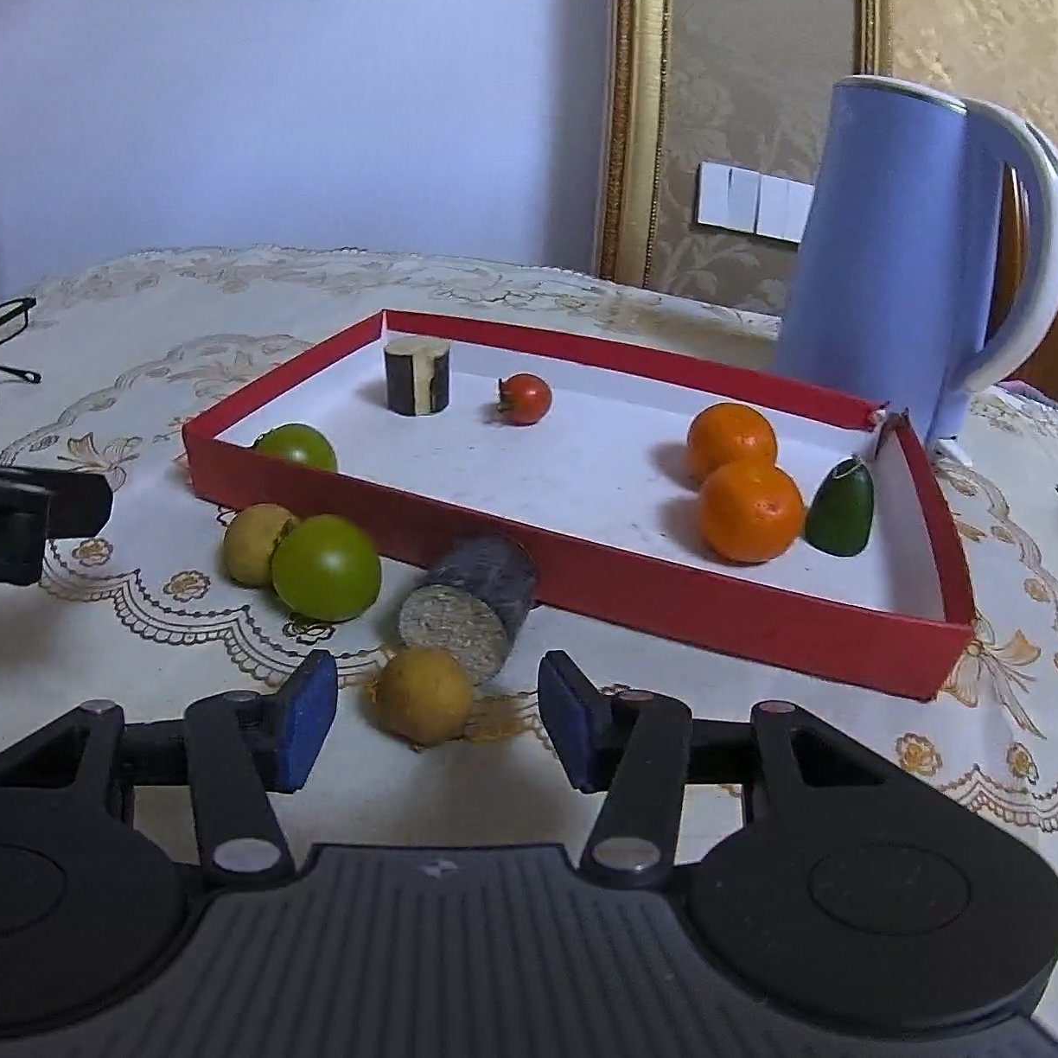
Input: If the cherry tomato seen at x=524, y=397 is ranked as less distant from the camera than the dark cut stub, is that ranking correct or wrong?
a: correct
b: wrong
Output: b
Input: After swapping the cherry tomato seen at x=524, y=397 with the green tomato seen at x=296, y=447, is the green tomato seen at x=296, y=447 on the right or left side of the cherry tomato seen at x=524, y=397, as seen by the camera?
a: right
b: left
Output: a
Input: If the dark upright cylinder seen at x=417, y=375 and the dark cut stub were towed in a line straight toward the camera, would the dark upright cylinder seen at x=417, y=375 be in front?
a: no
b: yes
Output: a
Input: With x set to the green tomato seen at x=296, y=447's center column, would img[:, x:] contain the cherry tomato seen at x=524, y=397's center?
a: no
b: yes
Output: b
